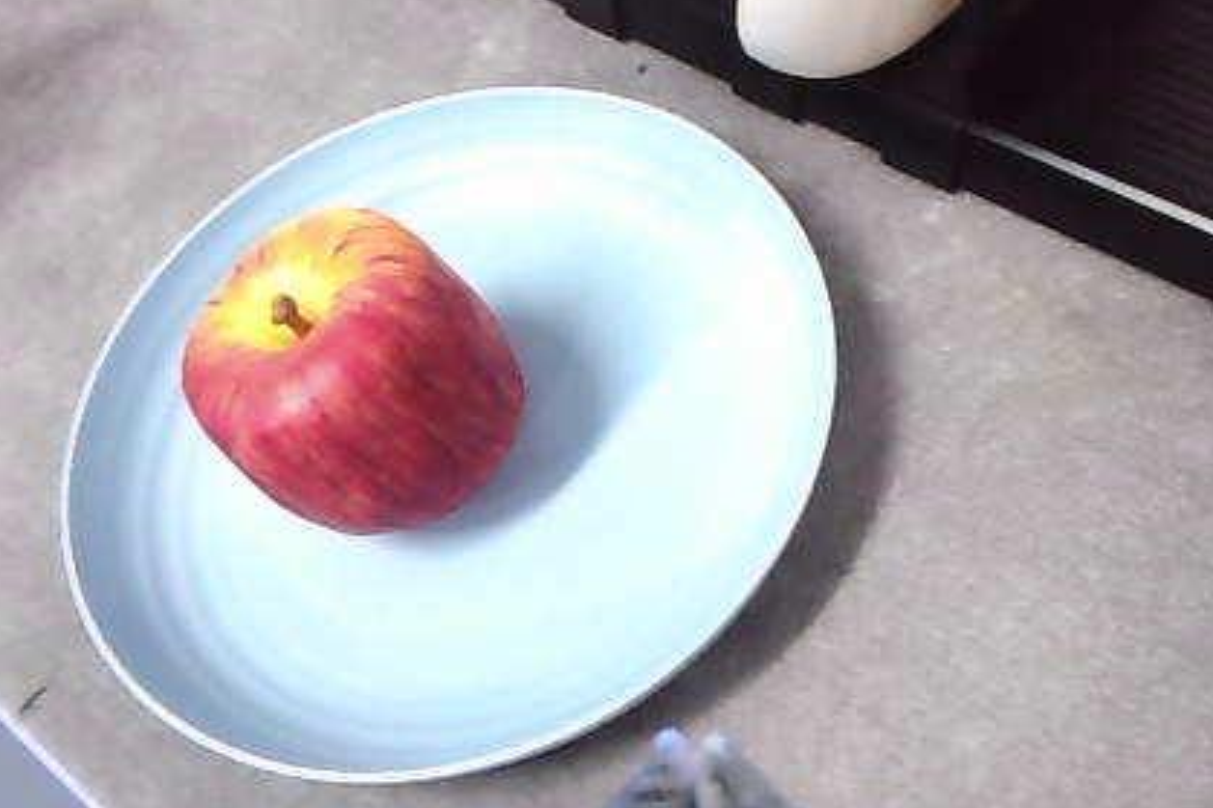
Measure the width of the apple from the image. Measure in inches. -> 3.0 inches
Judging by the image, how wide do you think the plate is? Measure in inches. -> 7.7 inches
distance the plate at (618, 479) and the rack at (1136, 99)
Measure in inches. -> 6.7 inches
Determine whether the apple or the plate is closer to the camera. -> The apple
